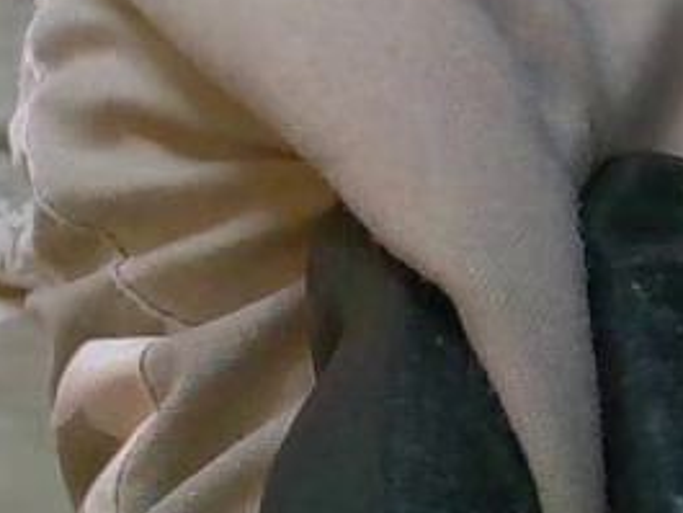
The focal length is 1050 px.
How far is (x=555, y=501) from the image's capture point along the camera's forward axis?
0.192 feet

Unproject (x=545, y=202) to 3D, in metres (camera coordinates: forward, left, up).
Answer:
(0.068, -0.014, 0.004)

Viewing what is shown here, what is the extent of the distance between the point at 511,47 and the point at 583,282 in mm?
24

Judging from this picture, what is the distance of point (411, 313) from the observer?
67mm

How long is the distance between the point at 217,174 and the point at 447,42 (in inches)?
1.77

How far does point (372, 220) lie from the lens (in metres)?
0.072

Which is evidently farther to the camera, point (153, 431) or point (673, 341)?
point (153, 431)

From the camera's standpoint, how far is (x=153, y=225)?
5.05 inches

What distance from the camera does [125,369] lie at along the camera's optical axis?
136mm

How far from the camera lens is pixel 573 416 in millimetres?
60

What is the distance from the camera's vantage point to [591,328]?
2.55 inches

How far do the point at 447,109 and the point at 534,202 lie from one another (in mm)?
10

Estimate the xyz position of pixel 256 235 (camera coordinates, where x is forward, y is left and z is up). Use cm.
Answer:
(11.4, 0.9, 0.2)

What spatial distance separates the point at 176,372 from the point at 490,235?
6.4 centimetres

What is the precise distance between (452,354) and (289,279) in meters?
0.050

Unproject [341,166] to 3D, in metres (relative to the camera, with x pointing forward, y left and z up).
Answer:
(0.075, 0.000, 0.007)

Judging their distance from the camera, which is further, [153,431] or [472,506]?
[153,431]

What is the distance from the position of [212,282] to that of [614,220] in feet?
0.200

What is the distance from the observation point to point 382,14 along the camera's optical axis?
0.081m

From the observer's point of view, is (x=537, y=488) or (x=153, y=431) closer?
(x=537, y=488)

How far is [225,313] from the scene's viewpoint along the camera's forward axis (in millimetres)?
120
